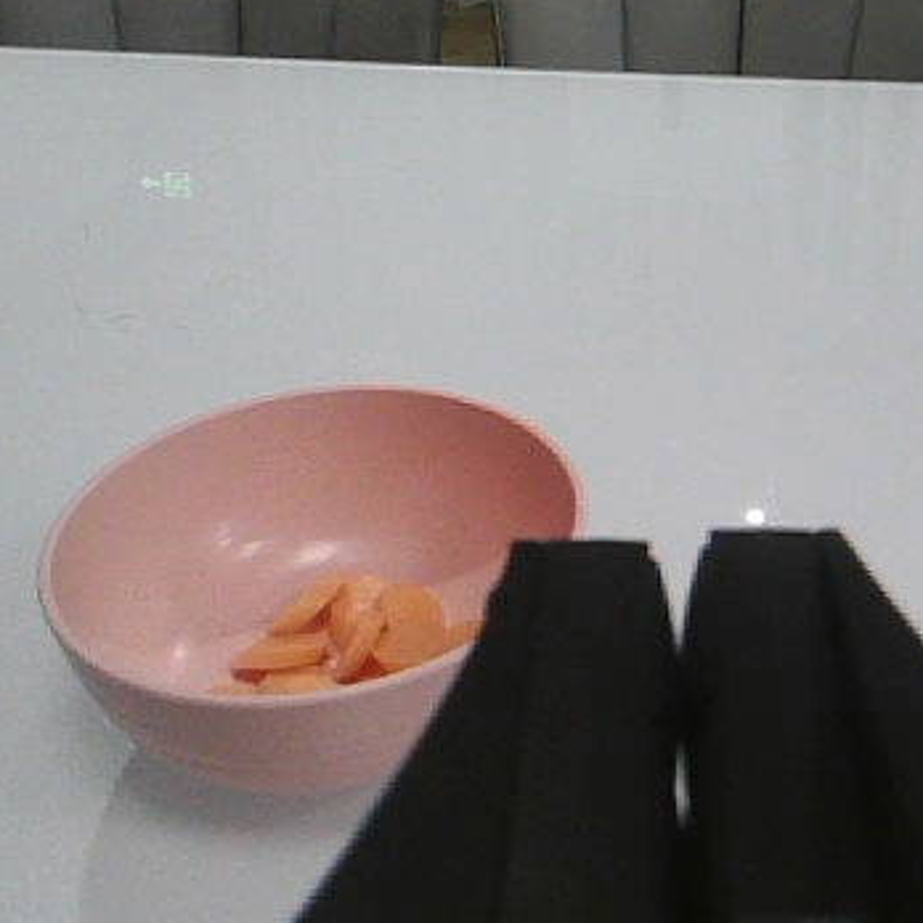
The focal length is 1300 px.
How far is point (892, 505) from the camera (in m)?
0.454
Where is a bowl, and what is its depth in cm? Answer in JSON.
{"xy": [258, 499], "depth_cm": 39.1}
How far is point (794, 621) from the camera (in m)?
0.105
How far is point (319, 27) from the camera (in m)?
1.352
